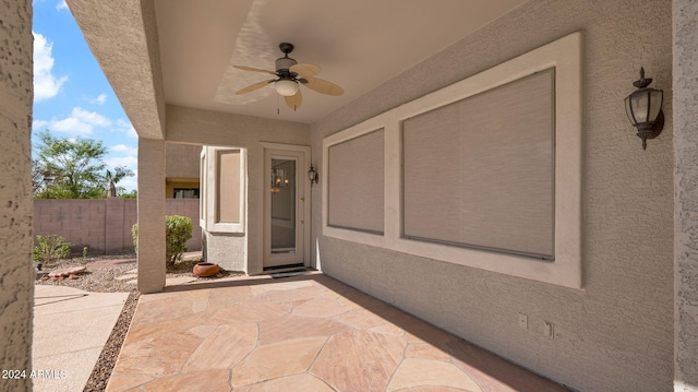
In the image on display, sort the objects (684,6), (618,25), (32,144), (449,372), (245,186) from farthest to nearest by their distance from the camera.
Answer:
(245,186) → (449,372) → (618,25) → (684,6) → (32,144)

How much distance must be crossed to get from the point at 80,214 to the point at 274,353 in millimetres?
8144

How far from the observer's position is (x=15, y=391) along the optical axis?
1.93 feet

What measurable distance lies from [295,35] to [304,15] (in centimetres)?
34

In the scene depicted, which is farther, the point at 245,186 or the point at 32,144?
the point at 245,186

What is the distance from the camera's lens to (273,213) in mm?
6277

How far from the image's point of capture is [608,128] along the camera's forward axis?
7.14 ft

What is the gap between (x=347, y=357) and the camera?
2.84 meters

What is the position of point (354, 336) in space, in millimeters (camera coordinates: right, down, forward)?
(63, 1483, 3262)

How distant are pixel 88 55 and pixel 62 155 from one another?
1880 centimetres

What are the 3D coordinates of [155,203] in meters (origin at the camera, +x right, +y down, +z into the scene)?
(-3.04, 0.12, 4.86)

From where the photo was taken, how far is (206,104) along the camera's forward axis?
204 inches

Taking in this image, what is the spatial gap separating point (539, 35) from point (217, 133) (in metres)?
4.95

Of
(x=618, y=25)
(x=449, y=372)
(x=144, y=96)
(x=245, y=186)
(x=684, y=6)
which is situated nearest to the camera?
(x=684, y=6)

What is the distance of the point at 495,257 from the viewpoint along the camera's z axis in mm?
2828

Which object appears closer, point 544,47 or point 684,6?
point 684,6

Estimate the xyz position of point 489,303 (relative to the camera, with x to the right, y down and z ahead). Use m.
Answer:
(1.33, 1.01, 2.94)

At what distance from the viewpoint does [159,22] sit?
2.85m

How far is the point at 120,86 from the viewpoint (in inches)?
111

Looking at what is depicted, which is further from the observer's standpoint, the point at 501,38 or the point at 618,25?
the point at 501,38

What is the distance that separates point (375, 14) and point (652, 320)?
3.07m

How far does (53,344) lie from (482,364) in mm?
4158

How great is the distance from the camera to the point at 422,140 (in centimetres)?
370
